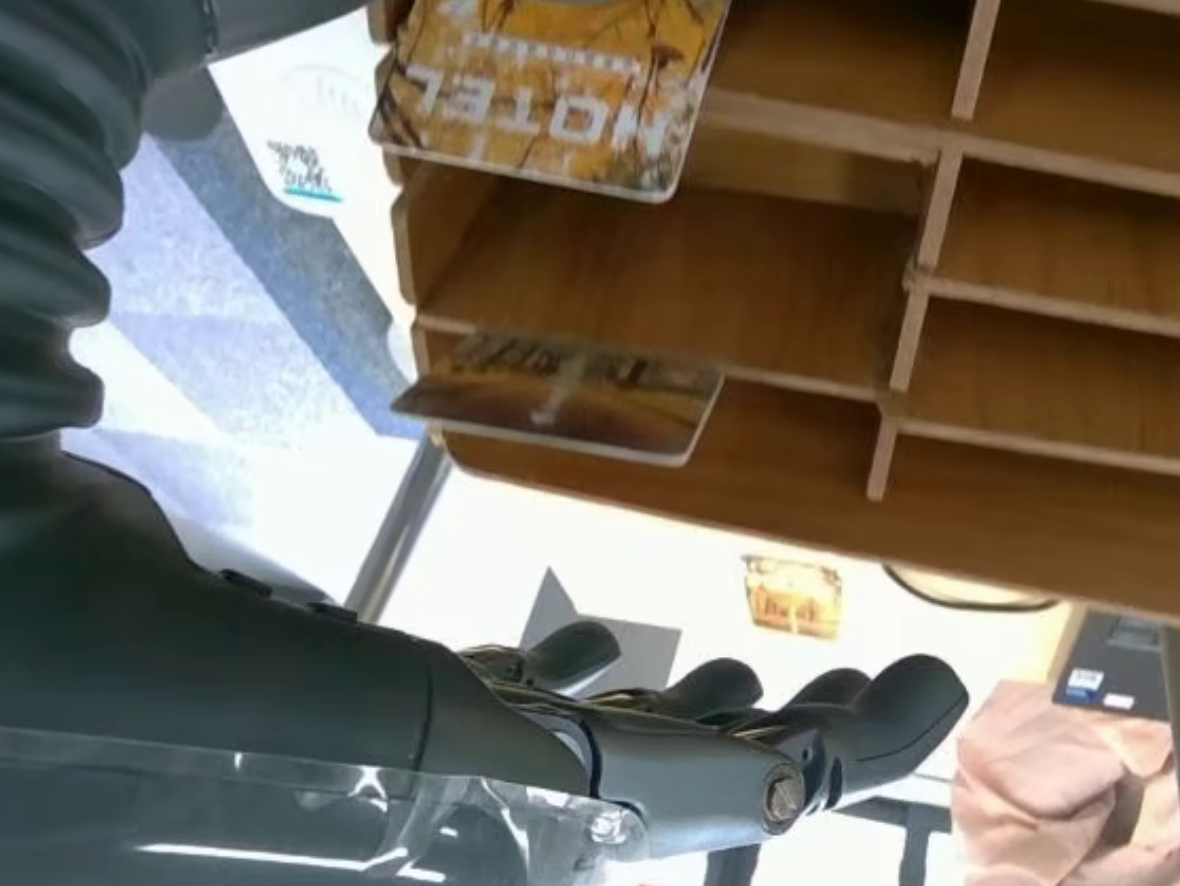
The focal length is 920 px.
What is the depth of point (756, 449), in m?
0.203
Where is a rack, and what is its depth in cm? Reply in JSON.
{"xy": [1170, 364], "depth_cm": 18.2}
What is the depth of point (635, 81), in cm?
15.0
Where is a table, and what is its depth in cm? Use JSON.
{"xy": [662, 546], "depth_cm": 53.1}
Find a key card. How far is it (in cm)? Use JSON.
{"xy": [546, 62], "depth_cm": 15.1}
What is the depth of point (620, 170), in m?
0.149
